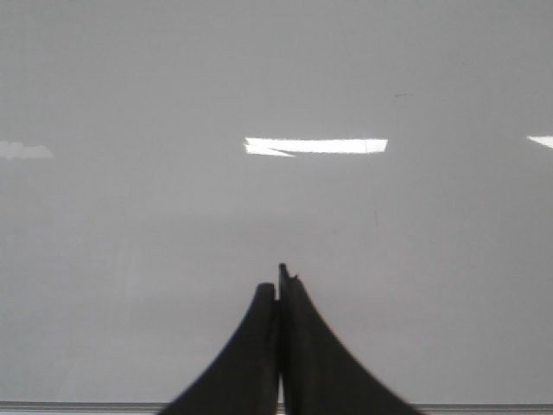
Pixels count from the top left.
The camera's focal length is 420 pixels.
(1) Could you estimate how far the spot at [178, 298] is from the camera (meters)?
Solution: 0.346
(2) Range to the spot at [339, 322] (meters)?
Solution: 0.347
(3) the depth at the spot at [298, 229] (meters)?
Solution: 0.341
(4) How far from the camera would you say the spot at [123, 118] is (meters)?
Solution: 0.340
(5) What's the straight distance from the spot at [298, 229] over to the spot at [123, 118] (meters)?
Solution: 0.165
(6) Give the depth of the spot at [498, 258] relative to the camera. Measure in meters.
Solution: 0.342
(7) How far away does the spot at [494, 63] sit from the point where this was shot (meters)?
Solution: 0.330
